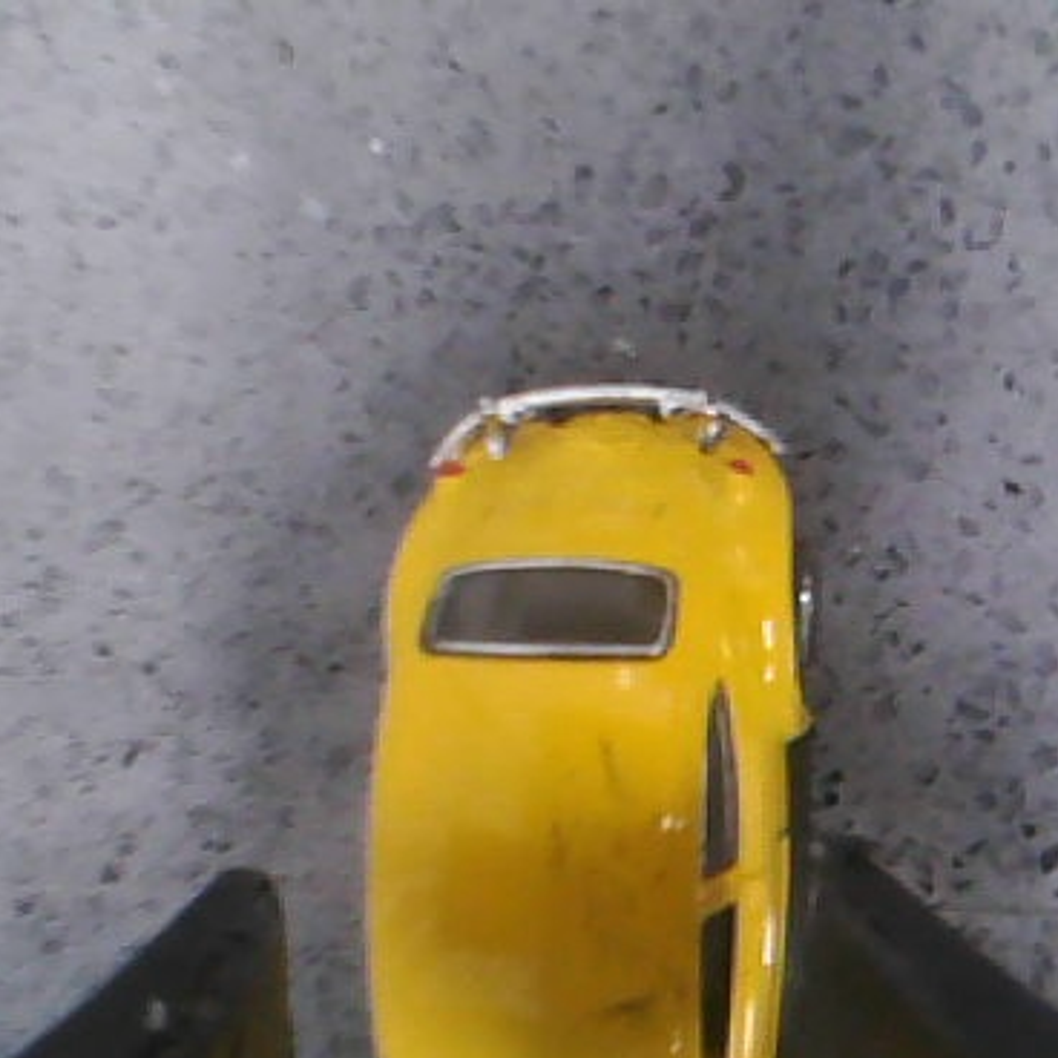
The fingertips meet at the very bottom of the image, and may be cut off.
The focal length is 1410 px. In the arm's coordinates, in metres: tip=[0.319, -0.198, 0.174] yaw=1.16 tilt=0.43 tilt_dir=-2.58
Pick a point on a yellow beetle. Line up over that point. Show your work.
Yellow beetle: at (587, 918)
Going straight down, the gripper lands at: (549, 1010)
Gap right in the image ≈ 0.003 m
Gap up in the image ≈ 0.008 m
Image right, in the arm's axes = (cos(yaw), sin(yaw)) = (cos(1.16), sin(1.16)) = (0.399, 0.917)
Image up, in the arm's axes = (-sin(yaw), cos(yaw)) = (-0.917, 0.399)
Move = gap right * image right + gap up * image up = 0.003 * (0.399, 0.917) + 0.008 * (-0.917, 0.399) = (-0.006, 0.006) m
Goal = tip + move = (0.319, -0.198) + (-0.006, 0.006) = (0.313, -0.192) m
Length of the move = sqrt((-0.006)^2 + 0.006^2) = 0.008 m
Lined up before the move (within 0.02 m)? 0.008 < 0.02, so yes
